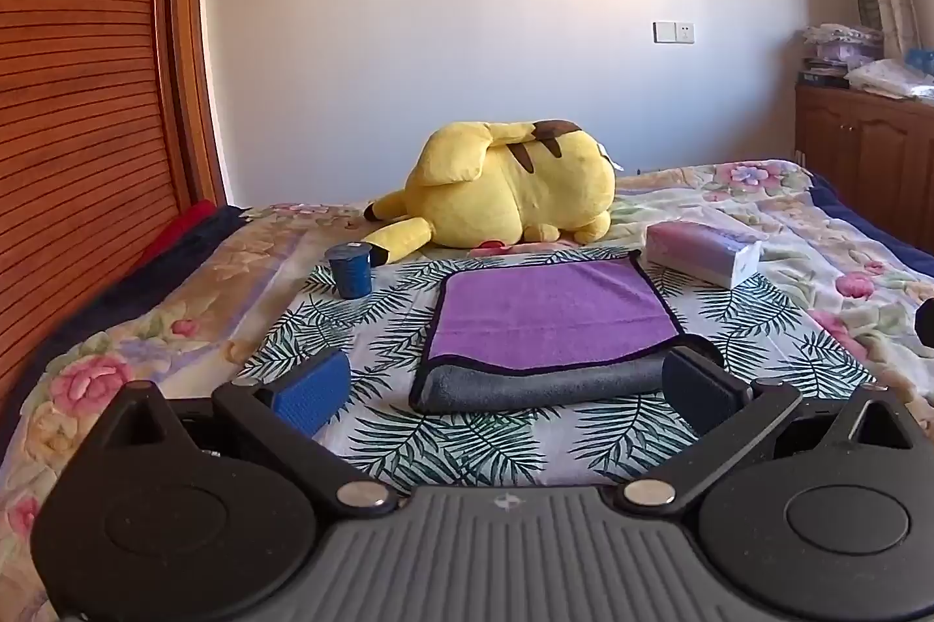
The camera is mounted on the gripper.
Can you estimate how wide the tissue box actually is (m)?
About 0.075 metres, judging by the image.

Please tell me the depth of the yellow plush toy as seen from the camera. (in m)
About 0.865 metres from the camera.

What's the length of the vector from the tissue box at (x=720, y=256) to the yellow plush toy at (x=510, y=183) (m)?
Looks like 0.399 metres.

